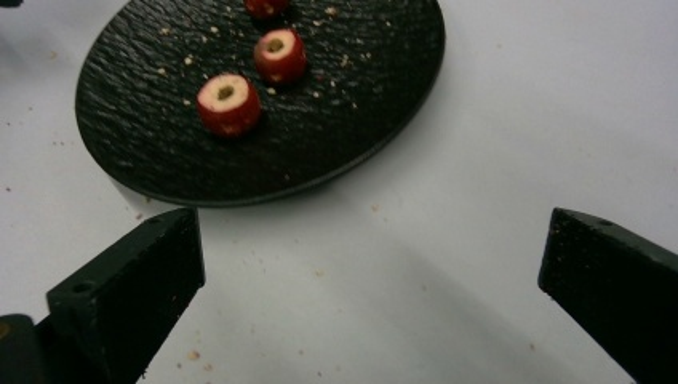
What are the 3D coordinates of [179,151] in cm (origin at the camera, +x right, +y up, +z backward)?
(-8.0, 2.1, -17.6)

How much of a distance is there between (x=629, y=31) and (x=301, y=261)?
22.0 centimetres

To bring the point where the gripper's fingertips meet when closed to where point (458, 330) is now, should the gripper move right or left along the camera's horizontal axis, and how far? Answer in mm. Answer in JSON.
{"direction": "right", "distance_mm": 38}

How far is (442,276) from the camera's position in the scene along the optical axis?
14.6cm

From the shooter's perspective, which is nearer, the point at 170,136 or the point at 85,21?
the point at 170,136

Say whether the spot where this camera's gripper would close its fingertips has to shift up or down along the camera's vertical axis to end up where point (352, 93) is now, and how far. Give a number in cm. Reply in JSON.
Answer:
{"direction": "up", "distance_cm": 5.8}

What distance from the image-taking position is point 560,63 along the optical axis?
0.623 ft

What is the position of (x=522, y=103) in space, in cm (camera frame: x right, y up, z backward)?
(9.7, 4.6, -18.2)

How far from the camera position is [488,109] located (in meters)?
0.182

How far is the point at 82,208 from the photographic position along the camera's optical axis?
18.4 centimetres

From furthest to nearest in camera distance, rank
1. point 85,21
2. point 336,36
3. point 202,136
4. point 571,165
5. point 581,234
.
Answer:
point 85,21 > point 336,36 > point 202,136 > point 571,165 > point 581,234

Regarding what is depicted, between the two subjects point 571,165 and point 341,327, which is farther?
point 571,165

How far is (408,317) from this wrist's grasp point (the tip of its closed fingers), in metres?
0.055

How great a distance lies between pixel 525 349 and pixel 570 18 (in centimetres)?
19.0

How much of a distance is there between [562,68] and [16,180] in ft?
1.030

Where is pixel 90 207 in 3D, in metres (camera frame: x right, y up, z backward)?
(-0.132, -0.008, -0.184)

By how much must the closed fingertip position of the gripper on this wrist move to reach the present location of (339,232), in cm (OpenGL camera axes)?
(-0.8, -1.2, -4.8)

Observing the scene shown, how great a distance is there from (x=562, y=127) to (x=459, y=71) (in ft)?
0.201

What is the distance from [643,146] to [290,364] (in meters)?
0.187

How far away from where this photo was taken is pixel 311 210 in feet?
0.550

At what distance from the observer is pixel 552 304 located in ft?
0.443

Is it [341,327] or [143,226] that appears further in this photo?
[341,327]

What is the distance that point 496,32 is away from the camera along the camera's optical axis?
0.207 metres

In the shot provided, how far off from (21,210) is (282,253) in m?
0.151

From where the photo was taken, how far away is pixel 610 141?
0.165 meters

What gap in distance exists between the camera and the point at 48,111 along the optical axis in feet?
0.733

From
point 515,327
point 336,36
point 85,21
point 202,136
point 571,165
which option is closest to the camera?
point 515,327
